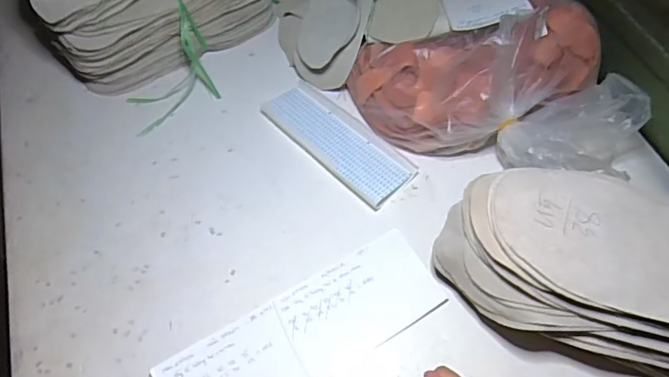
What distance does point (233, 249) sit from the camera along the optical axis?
21.67 inches

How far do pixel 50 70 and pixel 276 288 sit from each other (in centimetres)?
46.9

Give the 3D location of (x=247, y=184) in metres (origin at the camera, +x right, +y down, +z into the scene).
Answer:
(-0.105, -0.005, 0.591)

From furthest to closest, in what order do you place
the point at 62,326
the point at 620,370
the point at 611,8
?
1. the point at 611,8
2. the point at 62,326
3. the point at 620,370

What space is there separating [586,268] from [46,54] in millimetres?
745

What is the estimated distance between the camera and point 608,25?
25.56 inches

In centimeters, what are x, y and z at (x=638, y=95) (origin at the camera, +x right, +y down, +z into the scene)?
(33.2, -10.1, 53.5)

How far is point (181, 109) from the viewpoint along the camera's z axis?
650 millimetres

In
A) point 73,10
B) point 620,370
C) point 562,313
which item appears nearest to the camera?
point 562,313

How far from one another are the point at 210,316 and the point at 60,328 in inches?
6.08

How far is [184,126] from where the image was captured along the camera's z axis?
63.8cm

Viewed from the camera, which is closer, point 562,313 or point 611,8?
point 562,313

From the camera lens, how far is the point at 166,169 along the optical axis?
0.604 m

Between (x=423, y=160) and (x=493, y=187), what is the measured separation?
0.509 feet

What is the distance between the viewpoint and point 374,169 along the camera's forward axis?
584 mm

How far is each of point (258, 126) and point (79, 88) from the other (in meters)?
0.264

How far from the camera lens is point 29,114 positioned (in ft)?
2.154

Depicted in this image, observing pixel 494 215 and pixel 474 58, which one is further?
pixel 474 58

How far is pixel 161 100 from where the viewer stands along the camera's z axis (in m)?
0.658

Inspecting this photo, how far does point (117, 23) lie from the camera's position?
602mm

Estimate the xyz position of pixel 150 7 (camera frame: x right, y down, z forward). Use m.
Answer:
(-0.231, -0.226, 0.613)

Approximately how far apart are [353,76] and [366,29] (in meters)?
0.062

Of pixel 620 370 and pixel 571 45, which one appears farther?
pixel 571 45
